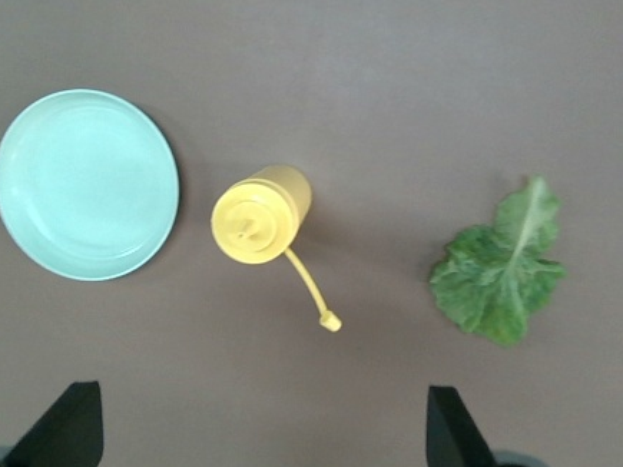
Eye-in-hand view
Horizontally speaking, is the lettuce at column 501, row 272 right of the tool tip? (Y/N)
Y
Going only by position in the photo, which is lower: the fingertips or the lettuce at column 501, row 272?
the fingertips
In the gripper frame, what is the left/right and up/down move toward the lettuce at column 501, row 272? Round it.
right: 21 centimeters / down: 6 centimeters
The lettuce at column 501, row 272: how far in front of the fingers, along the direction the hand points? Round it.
37 centimeters
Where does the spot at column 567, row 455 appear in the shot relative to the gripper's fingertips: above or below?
below
